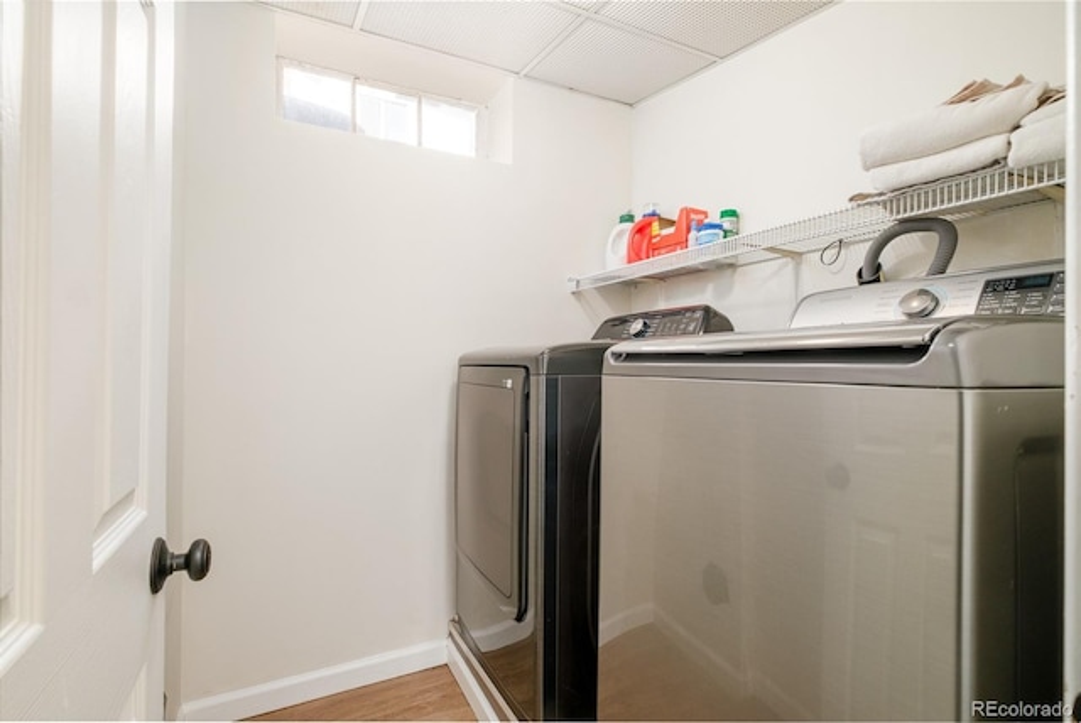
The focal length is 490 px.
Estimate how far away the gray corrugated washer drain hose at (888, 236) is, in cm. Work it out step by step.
Opposite edges: (865, 254), (958, 242)
Physical size ≈ 24.9 cm
Size in pixels = √((958 − 865)² + (254 − 242)²) = 94 px
Depth = focal length × physical size ÷ size in pixels = 490 × 24.9 ÷ 94 = 129.8 cm
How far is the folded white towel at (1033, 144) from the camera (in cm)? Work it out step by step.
Opposite edges: (1009, 167), (1066, 114)
Physical size ≈ 14.7 cm
Size in pixels = √((1066 − 1009)² + (167 − 114)²) = 78 px
Depth = focal length × physical size ÷ size in pixels = 490 × 14.7 ÷ 78 = 92.3 cm
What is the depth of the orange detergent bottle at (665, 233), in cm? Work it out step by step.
Opposite edges: (627, 241), (707, 219)
Physical size ≈ 35.6 cm
Size in pixels = √((707 − 627)² + (241 − 219)²) = 83 px
Depth = focal length × physical size ÷ size in pixels = 490 × 35.6 ÷ 83 = 210.2 cm
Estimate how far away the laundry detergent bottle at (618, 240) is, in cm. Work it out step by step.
Opposite edges: (624, 212), (612, 269)
Physical size ≈ 27.2 cm
Size in pixels = √((624 − 612)² + (269 − 212)²) = 58 px
Depth = focal length × physical size ÷ size in pixels = 490 × 27.2 ÷ 58 = 229.8 cm
